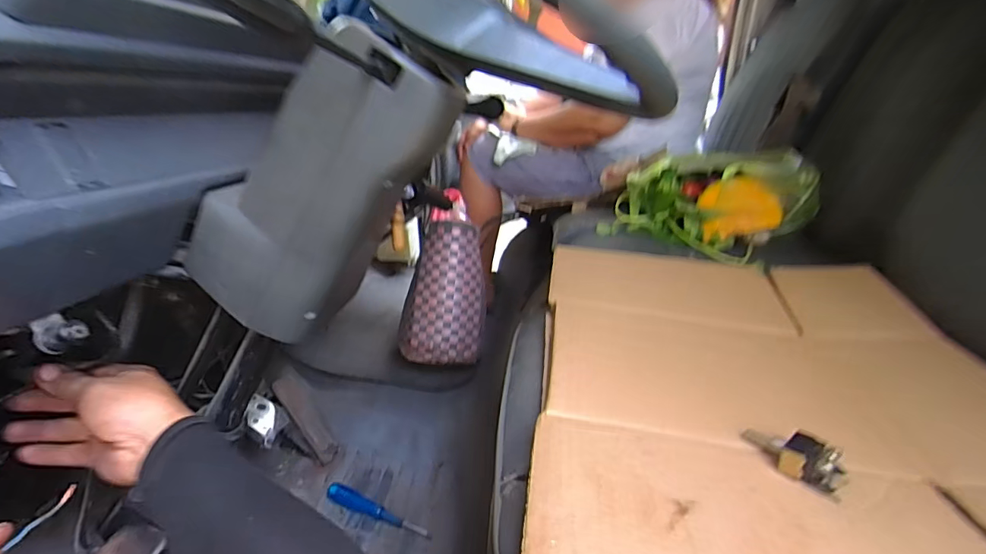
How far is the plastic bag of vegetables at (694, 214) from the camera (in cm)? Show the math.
Edges: (597, 225), (815, 215)
Real size across the view ≈ 33.9 cm
Size in pixels = √((815 − 597)² + (225 − 215)²) = 218 px
Focal length ≈ 450 px
Distance = focal length × real size / size in pixels = 450 × 33.9 / 218 = 70.0 cm
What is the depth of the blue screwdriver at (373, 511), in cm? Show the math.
Edges: (327, 488), (430, 538)
Real size across the view ≈ 18.1 cm
Size in pixels = √((430 − 327)² + (538 − 488)²) = 114 px
Distance = focal length × real size / size in pixels = 450 × 18.1 / 114 = 71.4 cm
